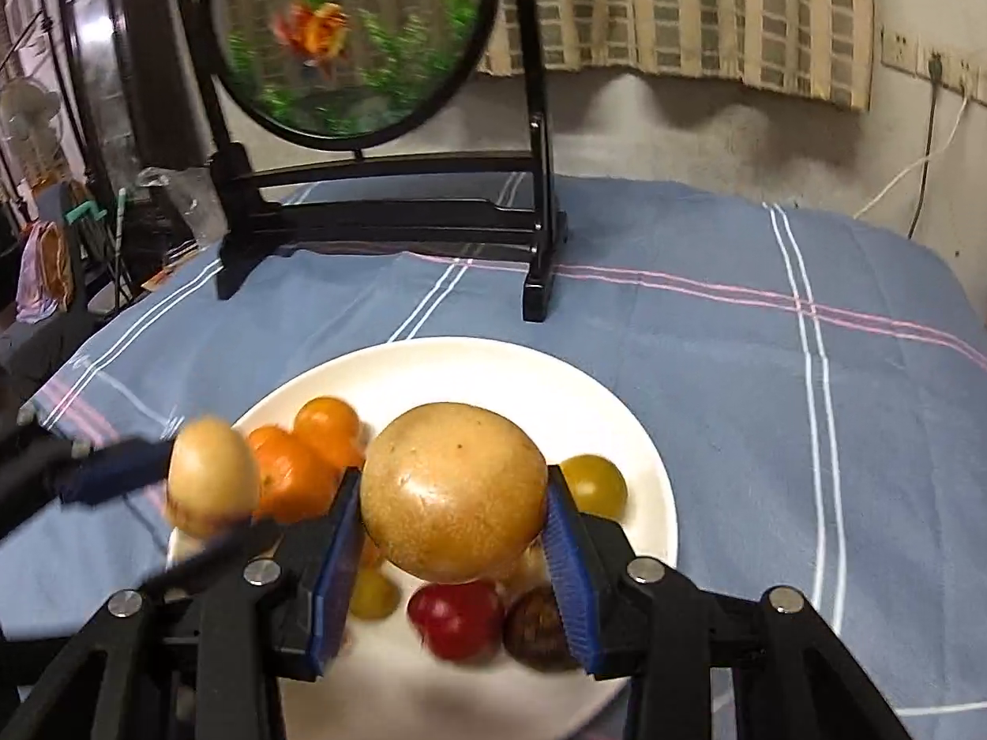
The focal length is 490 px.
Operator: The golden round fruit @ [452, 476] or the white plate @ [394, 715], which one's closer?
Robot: the golden round fruit
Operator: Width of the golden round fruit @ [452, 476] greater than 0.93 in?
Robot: yes
